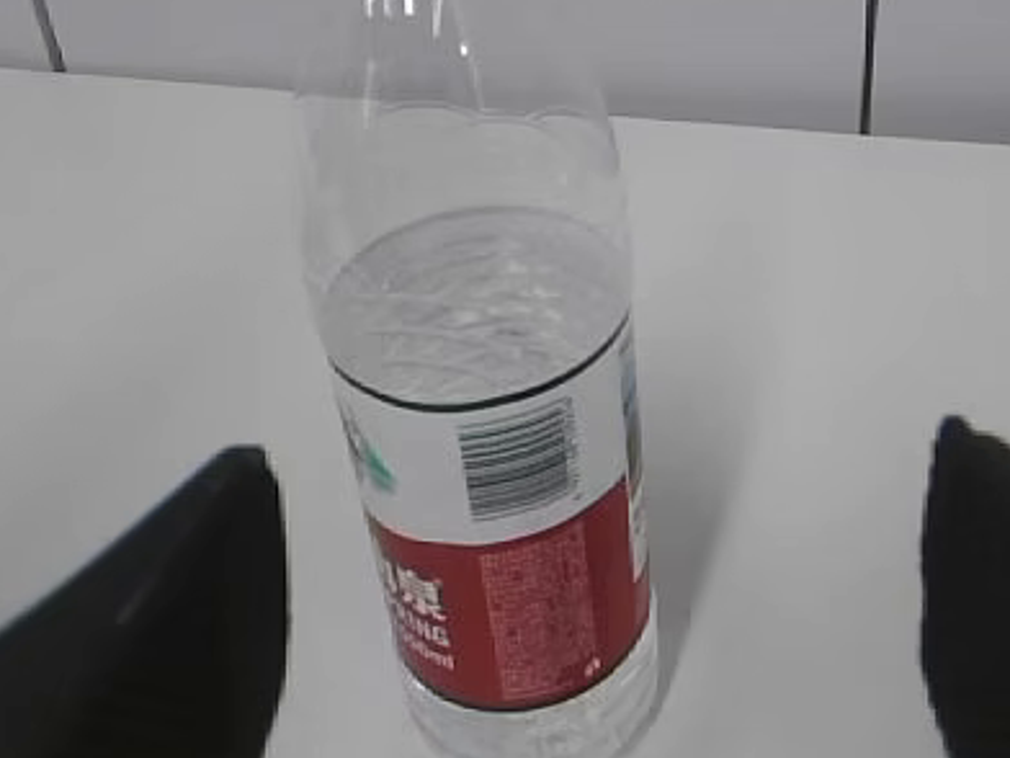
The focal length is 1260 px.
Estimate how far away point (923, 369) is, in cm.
41.9
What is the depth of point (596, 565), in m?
0.267
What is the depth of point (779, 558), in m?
0.357
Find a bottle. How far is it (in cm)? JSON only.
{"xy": [467, 248], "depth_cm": 22.3}
